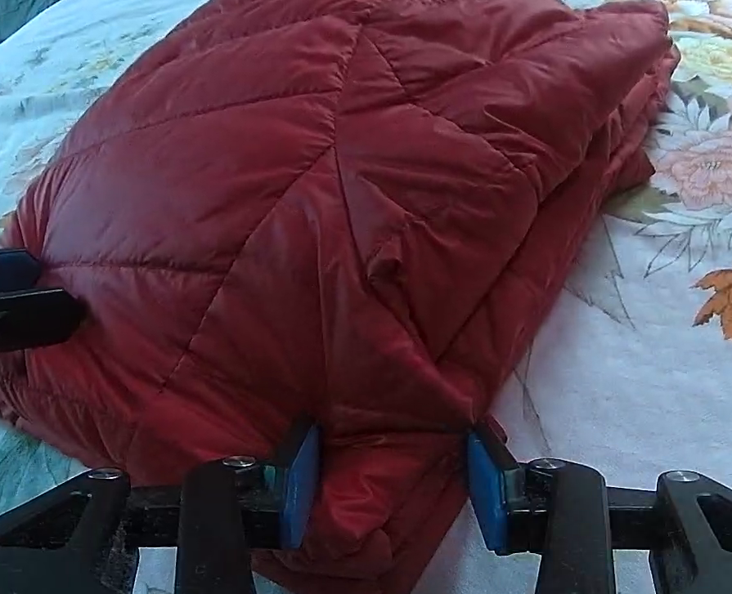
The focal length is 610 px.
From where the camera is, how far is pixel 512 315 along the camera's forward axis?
0.506ft

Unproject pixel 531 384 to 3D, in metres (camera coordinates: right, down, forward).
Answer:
(0.052, 0.028, 0.185)

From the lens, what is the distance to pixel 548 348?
0.19 metres

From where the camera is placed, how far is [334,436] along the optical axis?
144mm

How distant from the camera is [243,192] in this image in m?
0.15

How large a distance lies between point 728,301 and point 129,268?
7.53 inches

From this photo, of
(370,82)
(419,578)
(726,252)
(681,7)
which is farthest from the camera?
(681,7)

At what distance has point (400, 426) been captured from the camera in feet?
0.46

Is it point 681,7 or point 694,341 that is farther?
point 681,7

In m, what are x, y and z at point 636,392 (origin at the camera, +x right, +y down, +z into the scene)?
(0.083, 0.030, 0.172)

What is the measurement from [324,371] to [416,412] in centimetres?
2.4

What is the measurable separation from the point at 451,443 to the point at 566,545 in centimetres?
6.8

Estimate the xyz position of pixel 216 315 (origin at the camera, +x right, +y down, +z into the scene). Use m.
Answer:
(-0.038, 0.005, 0.149)

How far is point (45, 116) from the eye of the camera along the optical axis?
37.9 cm

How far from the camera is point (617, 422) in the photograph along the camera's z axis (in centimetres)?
16.7

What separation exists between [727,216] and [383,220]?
0.491ft

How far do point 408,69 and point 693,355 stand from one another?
0.12 meters

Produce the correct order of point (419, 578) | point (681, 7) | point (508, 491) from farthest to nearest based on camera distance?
point (681, 7) → point (419, 578) → point (508, 491)

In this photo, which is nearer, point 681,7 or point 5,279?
point 5,279

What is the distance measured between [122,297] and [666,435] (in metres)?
0.16

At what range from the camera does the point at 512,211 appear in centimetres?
14.7

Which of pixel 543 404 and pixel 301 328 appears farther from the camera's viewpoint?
pixel 543 404

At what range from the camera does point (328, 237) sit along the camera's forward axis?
143mm
